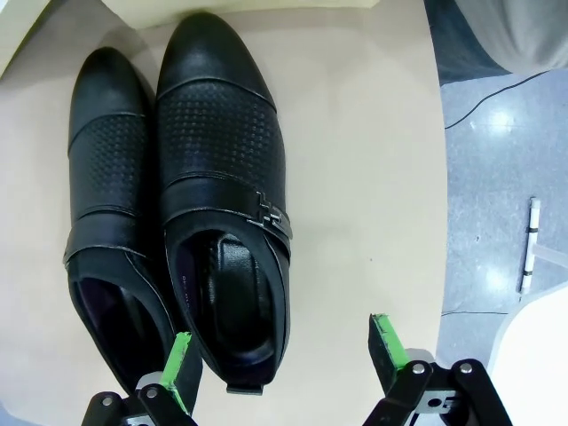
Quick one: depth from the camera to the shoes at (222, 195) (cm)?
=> 17.4 centimeters
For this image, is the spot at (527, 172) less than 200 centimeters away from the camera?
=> yes
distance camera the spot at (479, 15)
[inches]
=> 11.8 inches
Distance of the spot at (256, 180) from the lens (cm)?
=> 19.6 centimeters
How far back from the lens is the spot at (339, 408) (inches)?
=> 12.0 inches
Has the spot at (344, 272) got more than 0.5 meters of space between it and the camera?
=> no
